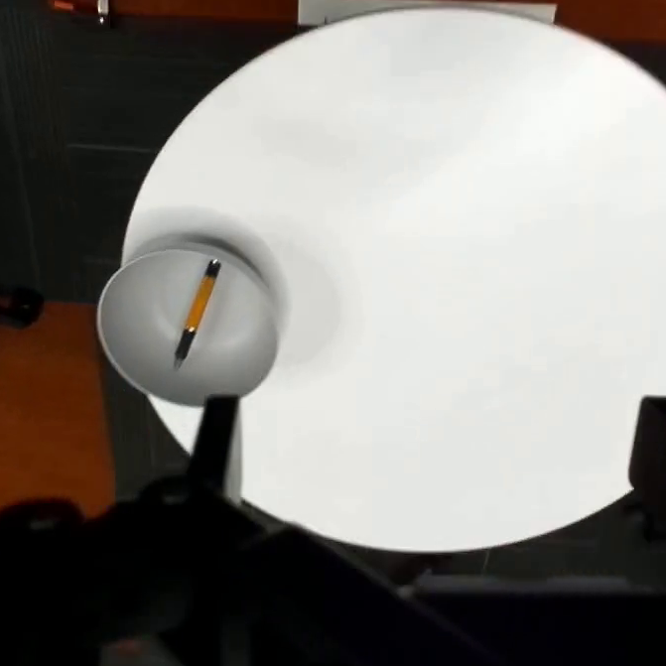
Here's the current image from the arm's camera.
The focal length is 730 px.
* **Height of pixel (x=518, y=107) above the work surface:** 0 millimetres
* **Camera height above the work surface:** 638 millimetres
